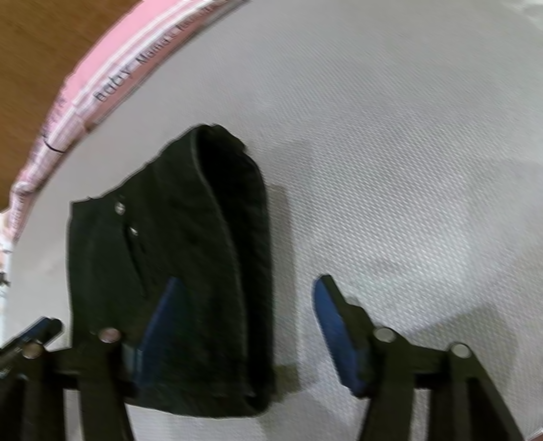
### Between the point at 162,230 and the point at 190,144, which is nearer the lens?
The point at 190,144

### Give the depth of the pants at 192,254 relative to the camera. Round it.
6in

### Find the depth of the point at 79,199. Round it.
16in

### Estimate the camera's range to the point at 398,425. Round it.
2in

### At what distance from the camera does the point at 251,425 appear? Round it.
6in

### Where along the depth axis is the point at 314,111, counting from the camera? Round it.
8in

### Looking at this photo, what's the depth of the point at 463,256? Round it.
5in

